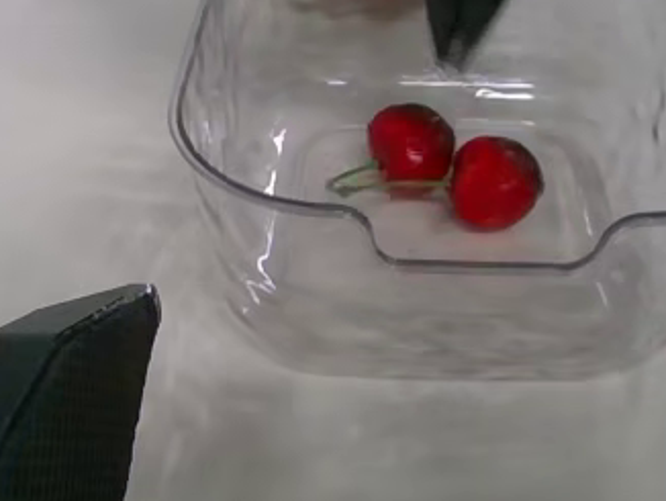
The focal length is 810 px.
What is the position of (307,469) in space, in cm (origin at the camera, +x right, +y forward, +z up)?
(-0.7, 21.6, -5.9)

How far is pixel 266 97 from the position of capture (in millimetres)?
314

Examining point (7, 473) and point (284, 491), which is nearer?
point (7, 473)

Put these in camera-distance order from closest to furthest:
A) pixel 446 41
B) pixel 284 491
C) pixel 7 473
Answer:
pixel 7 473 < pixel 284 491 < pixel 446 41

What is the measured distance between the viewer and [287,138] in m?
0.308

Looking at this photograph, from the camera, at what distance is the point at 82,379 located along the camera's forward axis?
0.076m

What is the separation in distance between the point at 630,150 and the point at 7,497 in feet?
0.918

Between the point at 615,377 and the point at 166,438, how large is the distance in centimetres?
13.1

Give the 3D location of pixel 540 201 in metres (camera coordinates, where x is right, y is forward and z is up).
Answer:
(0.074, 0.284, 0.017)

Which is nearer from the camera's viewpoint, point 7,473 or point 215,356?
point 7,473

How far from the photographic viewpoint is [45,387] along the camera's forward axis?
69mm

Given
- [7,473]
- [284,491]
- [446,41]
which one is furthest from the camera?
[446,41]

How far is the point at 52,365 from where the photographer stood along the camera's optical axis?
0.071 m

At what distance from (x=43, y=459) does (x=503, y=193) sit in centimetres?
22.2

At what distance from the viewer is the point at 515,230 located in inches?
10.82

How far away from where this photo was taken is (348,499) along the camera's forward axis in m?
0.209

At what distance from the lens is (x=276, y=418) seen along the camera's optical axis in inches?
8.93

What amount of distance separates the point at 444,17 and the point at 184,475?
0.173 metres

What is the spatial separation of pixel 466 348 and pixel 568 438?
4.0 cm

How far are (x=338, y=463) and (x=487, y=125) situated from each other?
0.506 feet

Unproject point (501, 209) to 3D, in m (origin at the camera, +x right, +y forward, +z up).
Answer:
(0.057, 0.272, 0.014)

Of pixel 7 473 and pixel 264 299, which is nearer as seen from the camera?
pixel 7 473

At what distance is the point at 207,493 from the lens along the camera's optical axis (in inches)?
8.31
